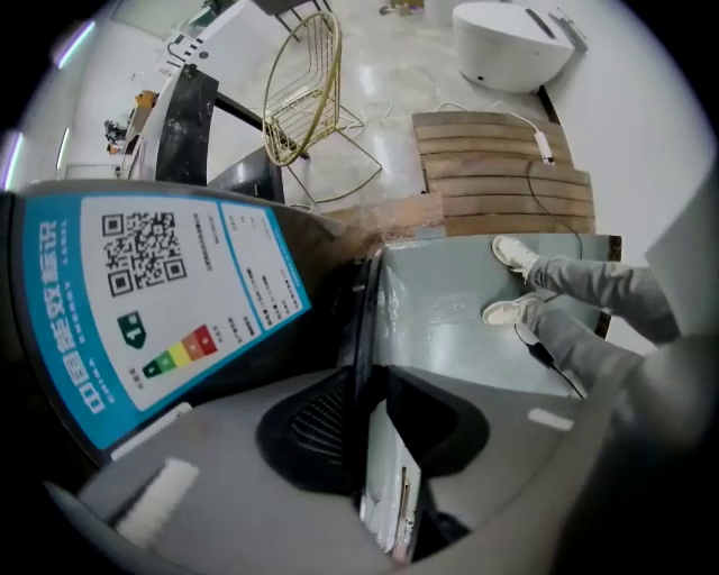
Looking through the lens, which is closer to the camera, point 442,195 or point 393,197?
point 442,195

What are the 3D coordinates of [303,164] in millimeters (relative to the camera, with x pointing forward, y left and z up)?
(918, 381, 784)

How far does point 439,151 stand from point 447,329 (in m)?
0.839

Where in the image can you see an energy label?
(169,292)

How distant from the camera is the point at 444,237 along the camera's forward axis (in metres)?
0.610

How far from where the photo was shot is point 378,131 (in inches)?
30.47

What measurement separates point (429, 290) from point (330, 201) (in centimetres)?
76.4

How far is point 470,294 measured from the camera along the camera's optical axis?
64.0 cm

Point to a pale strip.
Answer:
(157, 499)

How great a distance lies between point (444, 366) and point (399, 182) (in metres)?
0.982

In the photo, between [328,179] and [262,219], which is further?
[328,179]

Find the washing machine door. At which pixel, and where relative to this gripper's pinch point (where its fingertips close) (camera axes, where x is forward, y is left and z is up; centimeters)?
[297, 242], offset (-1.8, 4.6, 7.9)

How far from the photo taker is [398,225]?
2.062 feet

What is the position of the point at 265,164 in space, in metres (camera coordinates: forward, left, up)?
(0.614, 0.448, 0.559)

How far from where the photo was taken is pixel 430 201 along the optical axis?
1.924 feet

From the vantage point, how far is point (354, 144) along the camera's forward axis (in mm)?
815

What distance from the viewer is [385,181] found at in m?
0.849

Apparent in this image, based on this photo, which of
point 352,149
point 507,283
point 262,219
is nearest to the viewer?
point 262,219

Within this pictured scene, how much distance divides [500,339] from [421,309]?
414mm

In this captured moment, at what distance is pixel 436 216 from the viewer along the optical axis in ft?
1.948
